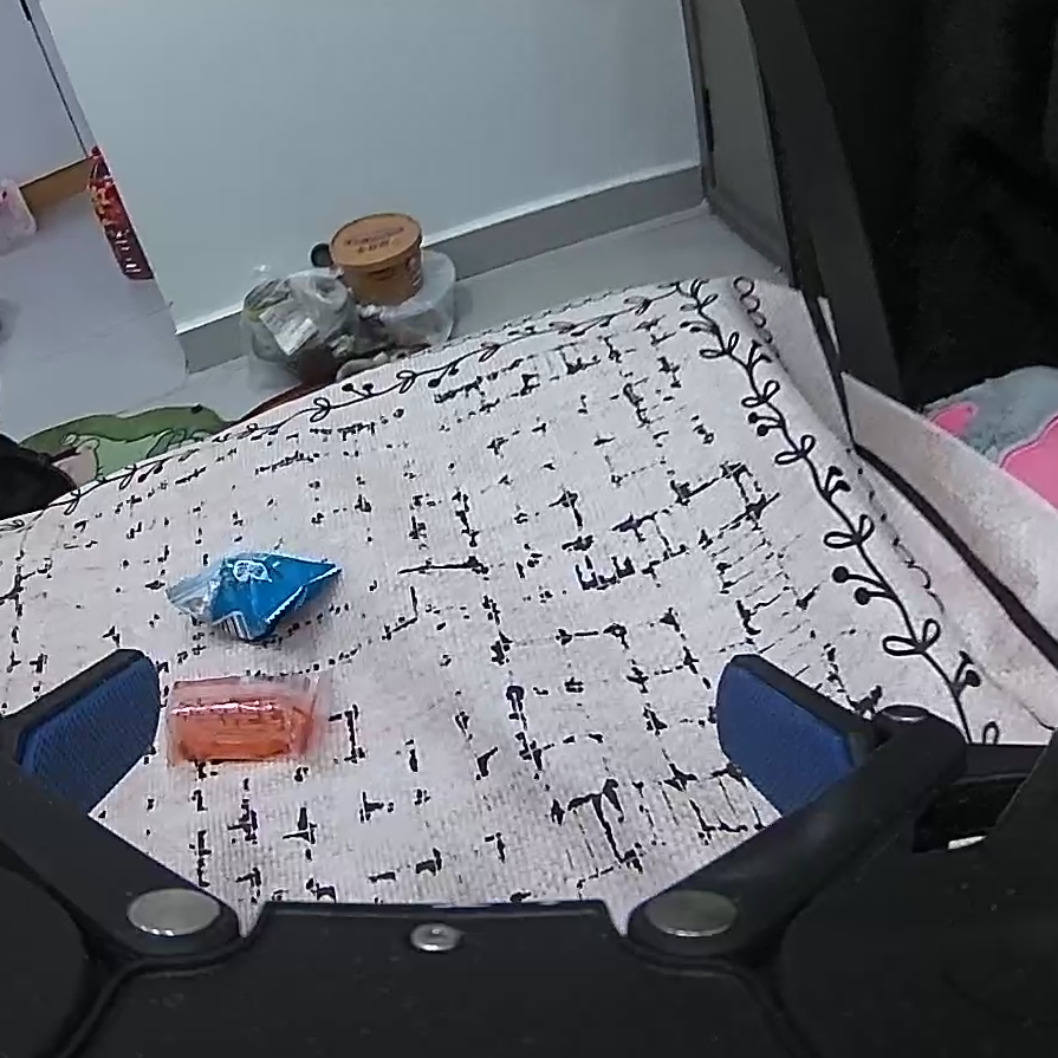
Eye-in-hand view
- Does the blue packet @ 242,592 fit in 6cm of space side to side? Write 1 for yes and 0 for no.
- 1
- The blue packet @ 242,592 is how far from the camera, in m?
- 0.330m
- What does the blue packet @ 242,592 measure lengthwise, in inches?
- 2.1in
